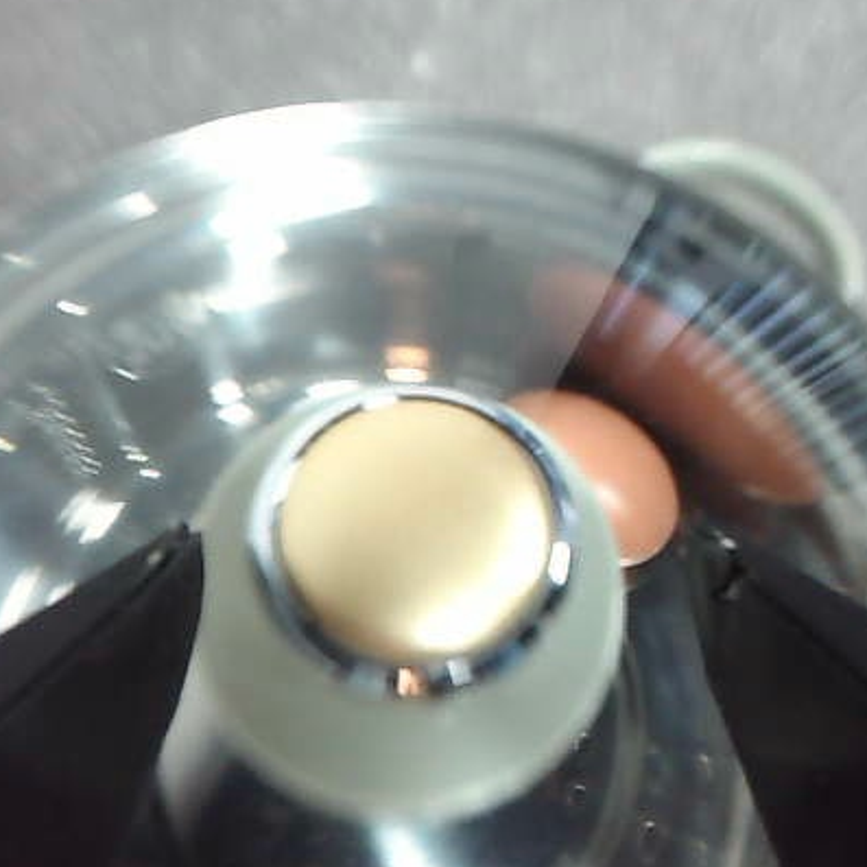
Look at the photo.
lateral correction for the lid at 62,394	left
lateral correction for the egg at 614,455	right
fingertip plane to the lid at 62,394 (cm)	9.9
fingertip advance needed to reach the egg at 614,455 (cm)	12.6
